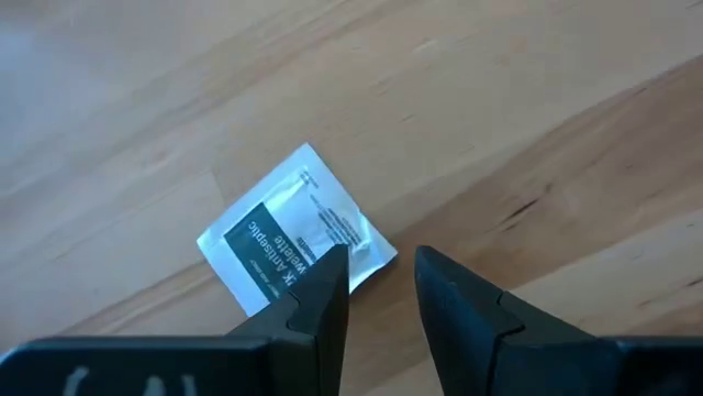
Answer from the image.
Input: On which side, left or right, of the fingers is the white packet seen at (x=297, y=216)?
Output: From what I can see, left.
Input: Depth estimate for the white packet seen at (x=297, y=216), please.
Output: Roughly 130 millimeters.
